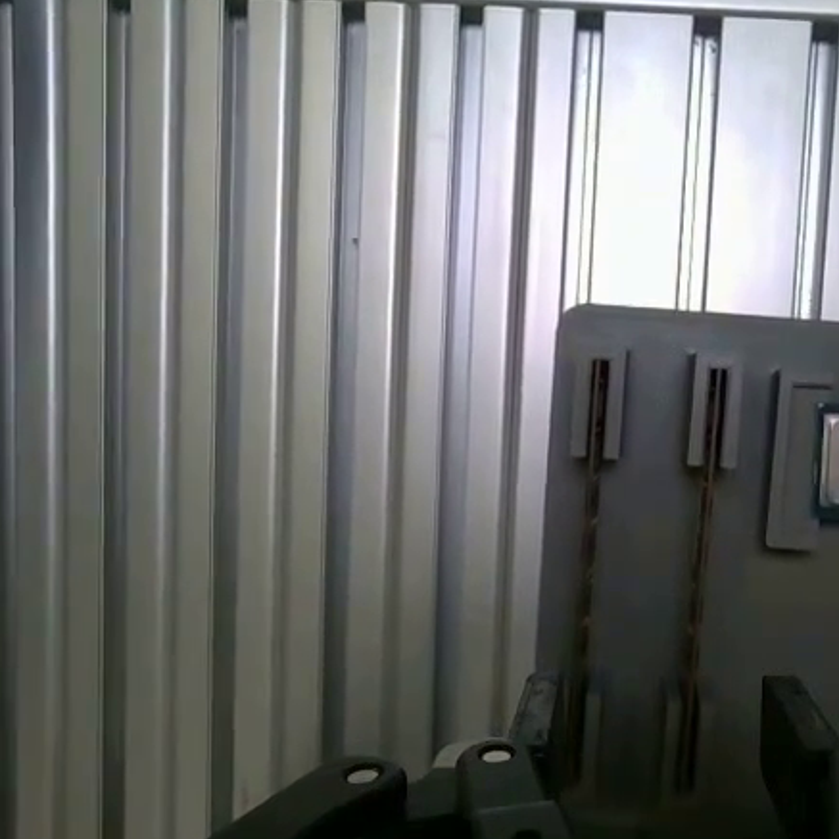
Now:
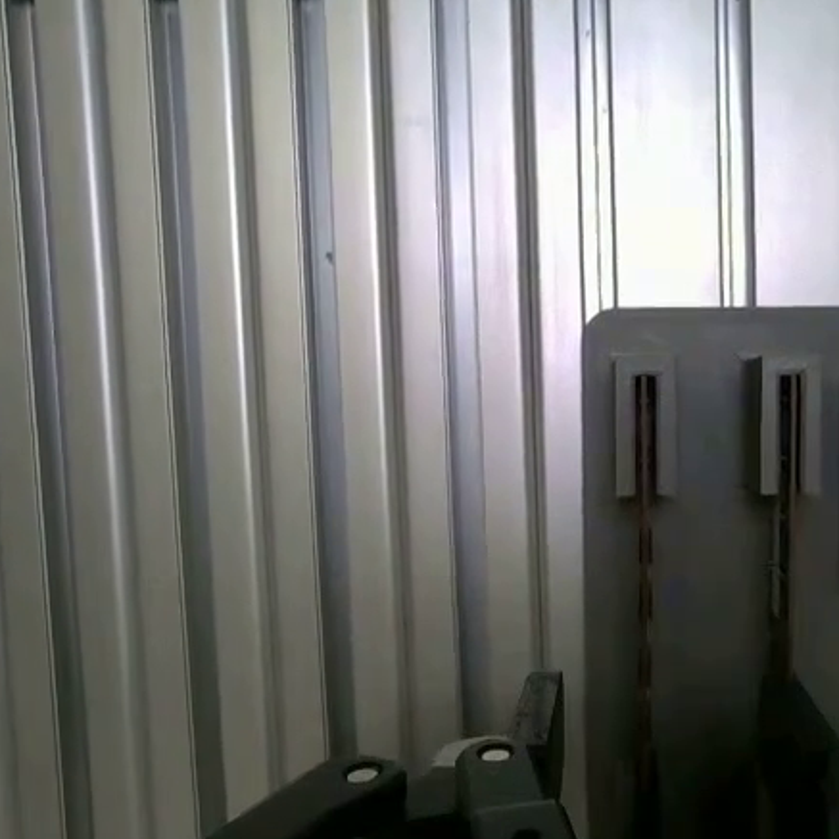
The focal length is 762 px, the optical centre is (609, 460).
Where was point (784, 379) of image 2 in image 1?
[713, 371]
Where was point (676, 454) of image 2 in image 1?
[626, 427]
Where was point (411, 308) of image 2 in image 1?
[418, 289]
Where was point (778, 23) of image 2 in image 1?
[741, 76]
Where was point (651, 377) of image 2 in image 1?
[605, 361]
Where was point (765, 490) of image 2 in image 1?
[690, 462]
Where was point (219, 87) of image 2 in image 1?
[275, 95]
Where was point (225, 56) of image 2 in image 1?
[282, 70]
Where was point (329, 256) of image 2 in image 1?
[354, 242]
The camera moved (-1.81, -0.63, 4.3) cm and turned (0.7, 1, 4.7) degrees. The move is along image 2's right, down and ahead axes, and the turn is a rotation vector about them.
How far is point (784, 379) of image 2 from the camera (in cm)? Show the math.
Match in image 1: (713, 371)
Lens distortion: small
Corrected for the turn = (713, 371) rotated by (-0.7, -1, -4.7) degrees = (692, 373)
Disparity in x = 692 − 784 = -92 px
Pixels from centre = 692 − 609 = 83 px
Depth = (focal length × move right − pixels from centre × move ahead) / disparity = (762 × (-1.81) − 83 × 4.3) / (-92) = (-1379.22 − 356.9) / (-92) = -1736.12 / (-92) = 18.9 cm
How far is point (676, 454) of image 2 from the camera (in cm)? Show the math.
Match in image 1: (626, 427)
Lens distortion: small
Corrected for the turn = (626, 427) rotated by (-0.7, -1, -4.7) degrees = (610, 436)
Disparity in x = 610 − 676 = -66 px
Pixels from centre = 610 − 609 = 1 px
Depth = (focal length × move right − pixels from centre × move ahead) / disparity = (762 × (-1.81) − 1 × 4.3) / (-66) = (-1379.22 − 4.3) / (-66) = -1383.52 / (-66) = 21.0 cm
